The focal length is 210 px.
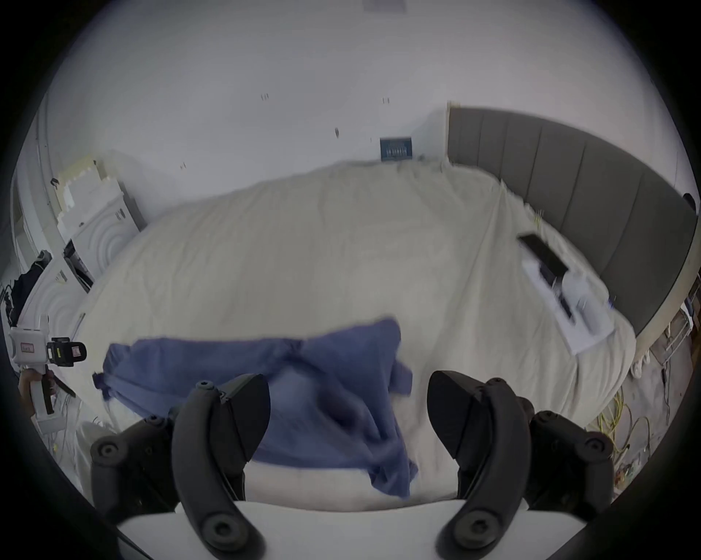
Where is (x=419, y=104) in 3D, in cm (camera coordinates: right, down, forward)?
(36.3, -93.6, 80.0)

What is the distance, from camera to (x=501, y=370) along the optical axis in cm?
21.9

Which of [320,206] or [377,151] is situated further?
[377,151]

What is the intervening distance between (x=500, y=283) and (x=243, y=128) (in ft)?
4.240

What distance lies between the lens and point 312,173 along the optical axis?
909mm

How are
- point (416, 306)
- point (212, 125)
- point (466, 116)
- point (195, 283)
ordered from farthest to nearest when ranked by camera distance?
point (212, 125)
point (466, 116)
point (195, 283)
point (416, 306)

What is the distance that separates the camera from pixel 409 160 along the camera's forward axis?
1018 mm

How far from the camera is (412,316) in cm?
30.4

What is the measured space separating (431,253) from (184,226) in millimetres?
972

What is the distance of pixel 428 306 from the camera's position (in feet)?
1.026

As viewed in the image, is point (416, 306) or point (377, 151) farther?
point (377, 151)

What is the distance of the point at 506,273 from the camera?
330 millimetres

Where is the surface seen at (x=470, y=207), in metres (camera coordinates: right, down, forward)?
(0.334, -0.205, 0.496)

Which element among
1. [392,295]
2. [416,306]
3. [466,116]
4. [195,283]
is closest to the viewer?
[416,306]

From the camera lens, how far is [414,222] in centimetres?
47.0

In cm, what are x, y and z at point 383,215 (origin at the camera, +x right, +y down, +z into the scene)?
(8.2, -16.7, 50.9)

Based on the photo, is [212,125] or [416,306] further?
[212,125]

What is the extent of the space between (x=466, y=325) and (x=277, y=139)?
1179mm

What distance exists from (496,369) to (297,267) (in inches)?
15.39

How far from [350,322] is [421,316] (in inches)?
4.26

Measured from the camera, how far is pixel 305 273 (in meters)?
0.395

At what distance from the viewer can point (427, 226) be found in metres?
0.454

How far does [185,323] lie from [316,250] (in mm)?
327
